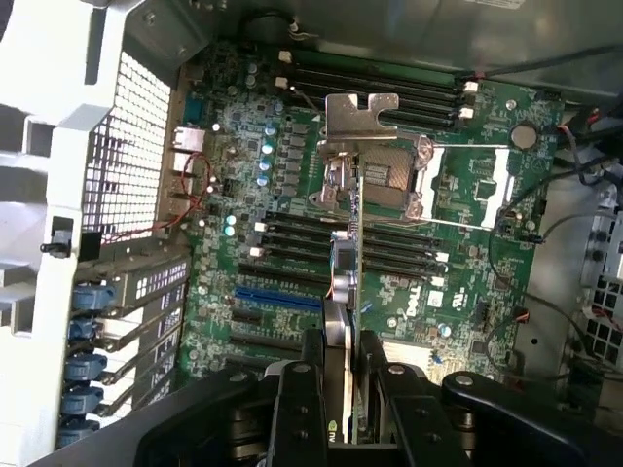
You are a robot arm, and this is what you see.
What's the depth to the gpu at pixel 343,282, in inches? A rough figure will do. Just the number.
6

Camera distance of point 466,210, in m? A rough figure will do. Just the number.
0.31

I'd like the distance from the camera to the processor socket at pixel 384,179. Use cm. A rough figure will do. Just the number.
31

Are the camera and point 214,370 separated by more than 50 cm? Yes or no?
No

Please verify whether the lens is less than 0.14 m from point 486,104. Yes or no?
No

